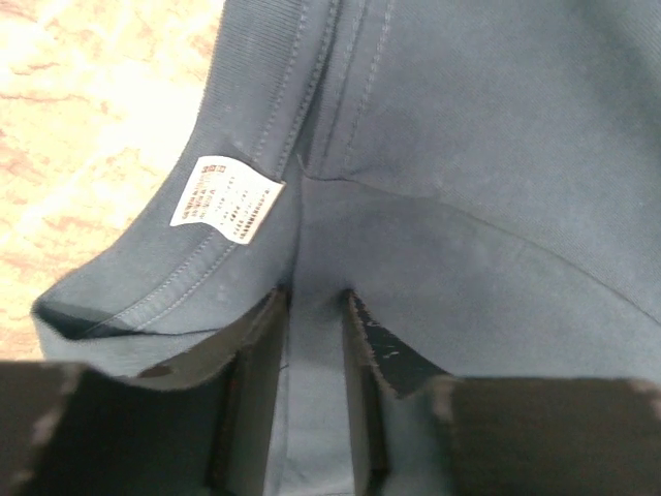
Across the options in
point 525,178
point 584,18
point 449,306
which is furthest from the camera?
point 449,306

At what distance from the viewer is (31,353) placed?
0.544 ft

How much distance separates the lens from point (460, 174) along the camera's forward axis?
0.14m

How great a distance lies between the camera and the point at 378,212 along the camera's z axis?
14.7 centimetres

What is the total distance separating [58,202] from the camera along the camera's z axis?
13.7 centimetres

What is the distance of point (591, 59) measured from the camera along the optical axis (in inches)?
4.94

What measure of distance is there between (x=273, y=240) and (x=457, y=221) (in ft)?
0.22

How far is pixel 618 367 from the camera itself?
178 millimetres

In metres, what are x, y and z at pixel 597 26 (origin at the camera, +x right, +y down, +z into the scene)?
(0.081, -0.067, 0.120)

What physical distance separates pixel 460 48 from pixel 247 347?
10.9cm

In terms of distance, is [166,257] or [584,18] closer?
[584,18]

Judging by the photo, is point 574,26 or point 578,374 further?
point 578,374

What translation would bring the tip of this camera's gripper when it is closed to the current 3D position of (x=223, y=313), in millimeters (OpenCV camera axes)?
(-36, 7, 11)

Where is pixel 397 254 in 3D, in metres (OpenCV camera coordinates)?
(0.026, 0.002, 0.154)

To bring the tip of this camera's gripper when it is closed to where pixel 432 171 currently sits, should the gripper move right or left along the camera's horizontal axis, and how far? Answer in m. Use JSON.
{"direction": "right", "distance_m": 0.042}

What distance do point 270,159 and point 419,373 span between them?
0.09 meters

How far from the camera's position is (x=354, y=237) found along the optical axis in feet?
0.49

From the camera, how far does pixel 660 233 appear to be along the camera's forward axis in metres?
0.15

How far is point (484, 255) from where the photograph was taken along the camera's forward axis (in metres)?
0.15

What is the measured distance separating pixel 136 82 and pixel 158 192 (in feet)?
0.11

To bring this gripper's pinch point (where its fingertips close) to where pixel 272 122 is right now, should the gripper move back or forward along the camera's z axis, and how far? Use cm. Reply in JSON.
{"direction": "back", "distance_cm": 2.1}

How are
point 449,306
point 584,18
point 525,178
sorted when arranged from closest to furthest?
point 584,18
point 525,178
point 449,306

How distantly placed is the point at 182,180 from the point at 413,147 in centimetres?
7.9

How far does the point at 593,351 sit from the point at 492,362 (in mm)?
45

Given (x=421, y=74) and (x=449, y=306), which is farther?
(x=449, y=306)

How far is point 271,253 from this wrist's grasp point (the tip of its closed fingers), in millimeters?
23

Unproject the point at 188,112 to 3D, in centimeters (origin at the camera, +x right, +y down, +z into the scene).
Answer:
(-4.4, -4.3, 12.4)
